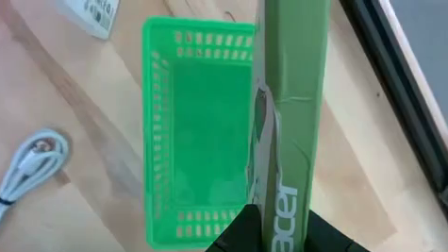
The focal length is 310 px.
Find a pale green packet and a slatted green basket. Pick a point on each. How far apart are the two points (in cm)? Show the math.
Pale green packet: pixel (292, 22), depth ≈ 6.5 cm
Slatted green basket: pixel (198, 52), depth ≈ 23.0 cm
Difference in the image plane ≈ 7.3 cm
Depth difference = 23.0 - 6.5 = 16.5 cm
Distance = √(difference in the image plane² + depth difference²) = √(7.3² + 16.5²) = 18.0 cm
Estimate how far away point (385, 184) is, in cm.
29.4
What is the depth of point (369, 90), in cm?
27.9
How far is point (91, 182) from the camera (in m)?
0.251
